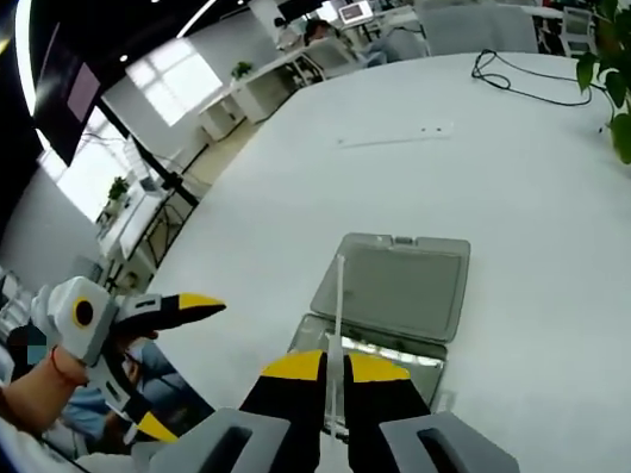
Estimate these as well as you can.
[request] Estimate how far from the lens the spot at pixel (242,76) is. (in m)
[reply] Roughly 3.477 meters from the viewpoint.
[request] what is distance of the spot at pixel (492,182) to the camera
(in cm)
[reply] 29.3 centimeters, roughly.
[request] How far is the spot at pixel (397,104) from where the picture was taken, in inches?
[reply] 22.0 inches or so.
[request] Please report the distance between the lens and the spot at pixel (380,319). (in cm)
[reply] Around 24.4 centimeters.
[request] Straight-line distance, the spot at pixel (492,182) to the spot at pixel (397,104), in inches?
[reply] Around 14.8 inches.
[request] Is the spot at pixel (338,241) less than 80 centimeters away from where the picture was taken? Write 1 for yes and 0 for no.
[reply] 1
